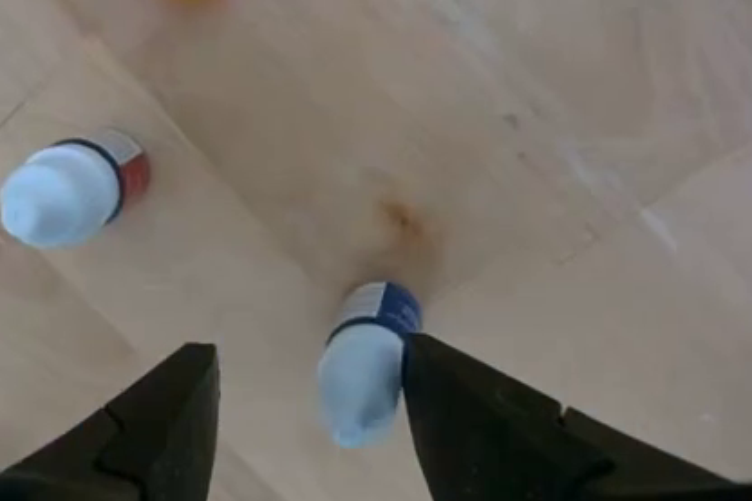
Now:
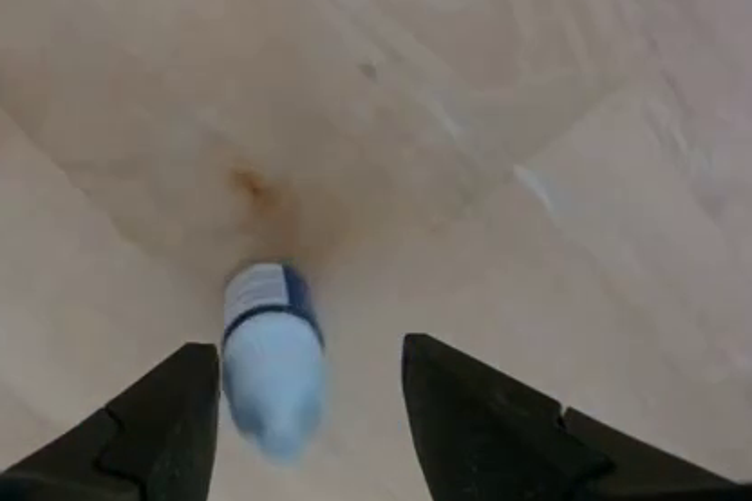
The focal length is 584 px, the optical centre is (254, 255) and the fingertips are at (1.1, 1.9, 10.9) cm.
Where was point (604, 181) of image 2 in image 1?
[723, 224]
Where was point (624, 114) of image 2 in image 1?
[745, 167]
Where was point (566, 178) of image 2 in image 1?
[687, 220]
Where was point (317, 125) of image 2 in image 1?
[461, 166]
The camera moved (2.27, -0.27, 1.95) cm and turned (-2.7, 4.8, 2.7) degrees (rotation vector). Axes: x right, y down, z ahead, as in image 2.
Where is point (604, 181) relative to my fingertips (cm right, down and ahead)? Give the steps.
Same point in image 1: (723, 224)
Lens distortion: small
Without the rotation = (723, 224) rotated by (2.7, -4.8, -2.7) degrees = (647, 179)
Disparity in x = 647 - 604 = 43 px
Pixels from centre = 647 - 254 = 393 px
Depth = (focal length × move right - pixels from centre × move ahead) / disparity = (584 × 2.27 - 393 × 1.95) / 43 = (1325.68 - 766.35) / 43 = 559.33 / 43 = 13.0 cm
Right of the camera = (x - centre x) × depth / focal length = (604 - 254) × 13.0 / 584 = 7.8 cm
Down from the camera = (y - centre y) × depth / focal length = (181 - 255) × 13.0 / 584 = -1.6 cm
Offset = (right, down, depth) - fingertips = (7.8, -1.6, 13.0) - (1.1, 1.9, 10.9) = (6.7, -3.5, 2.1) cm
If I closed now, would that point be between the fingertips? no
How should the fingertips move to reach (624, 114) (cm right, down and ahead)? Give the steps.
Same point in image 1: (745, 167)
Lens distortion: small
Without the rotation = (745, 167) rotated by (2.7, -4.8, -2.7) degrees = (666, 124)
Disparity in x = 666 - 624 = 42 px
Pixels from centre = 666 - 254 = 412 px
Depth = (focal length × move right - pixels from centre × move ahead) / disparity = (584 × 2.27 - 412 × 1.95) / 42 = (1325.68 - 803.4) / 42 = 522.28 / 42 = 12.4 cm
Right of the camera = (x - centre x) × depth / focal length = (624 - 254) × 12.4 / 584 = 7.9 cm
Down from the camera = (y - centre y) × depth / focal length = (114 - 255) × 12.4 / 584 = -3.0 cm
Offset = (right, down, depth) - fingertips = (7.9, -3.0, 12.4) - (1.1, 1.9, 10.9) = (6.8, -4.9, 1.5) cm
If I closed now, would that point be between the fingertips? no
